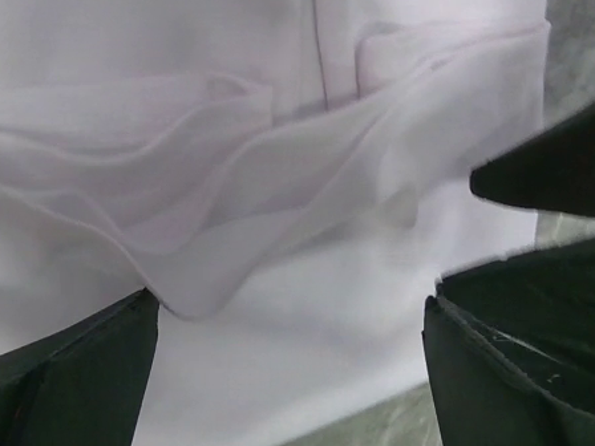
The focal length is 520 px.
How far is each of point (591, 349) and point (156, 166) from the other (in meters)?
0.135

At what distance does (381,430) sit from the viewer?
0.261 metres

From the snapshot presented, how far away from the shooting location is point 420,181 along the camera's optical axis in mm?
203

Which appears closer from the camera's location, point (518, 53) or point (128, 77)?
point (128, 77)

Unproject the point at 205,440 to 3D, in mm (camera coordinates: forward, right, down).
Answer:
(190, -34, 81)

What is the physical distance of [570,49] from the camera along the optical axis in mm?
240

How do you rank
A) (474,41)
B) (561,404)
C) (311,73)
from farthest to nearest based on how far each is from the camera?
(474,41) → (311,73) → (561,404)

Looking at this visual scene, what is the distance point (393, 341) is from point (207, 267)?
9.2 centimetres

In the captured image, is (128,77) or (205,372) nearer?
(128,77)

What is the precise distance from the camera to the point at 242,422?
196 mm

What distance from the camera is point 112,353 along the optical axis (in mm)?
117

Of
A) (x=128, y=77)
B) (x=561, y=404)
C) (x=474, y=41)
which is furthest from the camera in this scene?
(x=474, y=41)

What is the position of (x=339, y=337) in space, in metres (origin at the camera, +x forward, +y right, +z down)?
(0.207, 0.017, 0.046)

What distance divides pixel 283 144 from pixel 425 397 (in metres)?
0.170

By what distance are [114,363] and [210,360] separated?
0.238 ft

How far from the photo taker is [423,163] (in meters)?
0.201

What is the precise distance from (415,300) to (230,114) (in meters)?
0.111

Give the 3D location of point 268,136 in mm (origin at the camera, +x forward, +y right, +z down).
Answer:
(170, -9, -28)

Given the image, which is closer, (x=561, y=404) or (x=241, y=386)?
(x=561, y=404)

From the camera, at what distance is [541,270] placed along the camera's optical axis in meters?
0.131

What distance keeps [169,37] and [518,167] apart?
126 millimetres

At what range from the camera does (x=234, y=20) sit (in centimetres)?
16.5

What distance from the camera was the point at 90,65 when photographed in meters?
0.150
